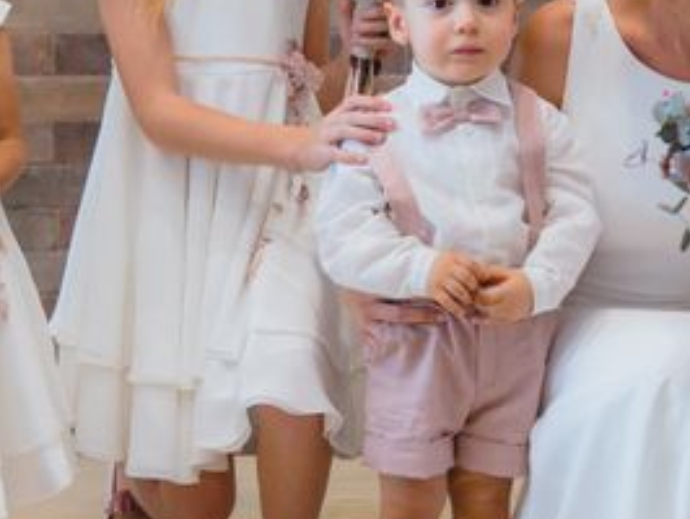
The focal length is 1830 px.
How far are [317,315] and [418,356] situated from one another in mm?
284

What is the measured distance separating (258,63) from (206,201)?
239 millimetres

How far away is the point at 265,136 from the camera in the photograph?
2.84 m

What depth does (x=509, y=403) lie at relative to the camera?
2675 mm

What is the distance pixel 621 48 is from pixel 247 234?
0.67 m

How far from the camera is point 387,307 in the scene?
2.64 metres

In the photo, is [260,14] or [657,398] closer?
[657,398]

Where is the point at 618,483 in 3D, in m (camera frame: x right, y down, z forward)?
(0.38, 0.31, 2.55)

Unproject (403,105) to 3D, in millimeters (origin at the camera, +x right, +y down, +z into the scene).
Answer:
(86, -228, 2693)

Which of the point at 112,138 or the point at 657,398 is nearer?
the point at 657,398

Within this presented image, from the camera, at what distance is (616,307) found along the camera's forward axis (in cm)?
282

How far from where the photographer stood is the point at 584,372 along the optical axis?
2.63m

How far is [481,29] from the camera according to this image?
2.59 metres

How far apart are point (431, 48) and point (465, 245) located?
0.29 m

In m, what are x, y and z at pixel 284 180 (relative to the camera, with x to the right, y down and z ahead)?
(-0.10, -0.13, 2.97)

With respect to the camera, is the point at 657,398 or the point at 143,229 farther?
the point at 143,229

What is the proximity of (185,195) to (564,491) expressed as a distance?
0.81 metres

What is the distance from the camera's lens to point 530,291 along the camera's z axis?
2554 mm

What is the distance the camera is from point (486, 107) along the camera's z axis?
266cm

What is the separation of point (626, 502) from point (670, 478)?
0.07m

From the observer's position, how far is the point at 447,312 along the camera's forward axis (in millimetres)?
2608
